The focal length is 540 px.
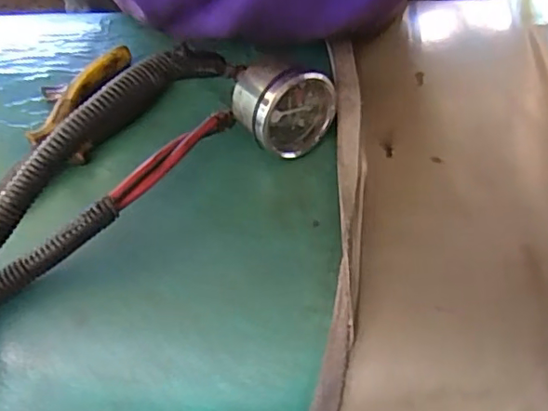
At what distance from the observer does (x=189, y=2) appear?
1.003 ft

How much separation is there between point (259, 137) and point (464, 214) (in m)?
0.123

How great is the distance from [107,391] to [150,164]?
11.5cm

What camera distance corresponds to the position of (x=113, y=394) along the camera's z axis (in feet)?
0.824

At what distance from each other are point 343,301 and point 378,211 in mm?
61

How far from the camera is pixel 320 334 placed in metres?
0.259

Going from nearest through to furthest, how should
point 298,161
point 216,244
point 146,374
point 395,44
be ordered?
1. point 146,374
2. point 216,244
3. point 298,161
4. point 395,44

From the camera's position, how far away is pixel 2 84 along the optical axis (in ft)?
1.262

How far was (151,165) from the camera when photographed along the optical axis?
0.290 meters

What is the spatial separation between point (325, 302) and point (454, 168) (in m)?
0.117

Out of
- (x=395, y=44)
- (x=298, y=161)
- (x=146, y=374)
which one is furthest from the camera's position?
(x=395, y=44)

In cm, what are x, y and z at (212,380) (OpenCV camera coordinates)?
(-2.8, 8.1, 25.1)

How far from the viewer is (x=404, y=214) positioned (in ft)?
0.971

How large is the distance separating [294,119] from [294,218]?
0.067 meters

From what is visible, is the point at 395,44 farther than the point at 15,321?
Yes

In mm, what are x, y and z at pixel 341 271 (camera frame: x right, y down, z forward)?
(35, 33, 272)

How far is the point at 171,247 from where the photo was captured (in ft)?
0.943

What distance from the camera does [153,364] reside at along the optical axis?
0.253 m

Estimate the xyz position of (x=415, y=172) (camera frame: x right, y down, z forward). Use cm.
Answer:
(8.4, -2.0, 31.5)

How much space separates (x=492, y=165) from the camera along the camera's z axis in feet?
1.016

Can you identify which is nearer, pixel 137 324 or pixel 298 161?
pixel 137 324

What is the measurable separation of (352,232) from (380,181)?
0.046 m

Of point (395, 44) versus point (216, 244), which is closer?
point (216, 244)
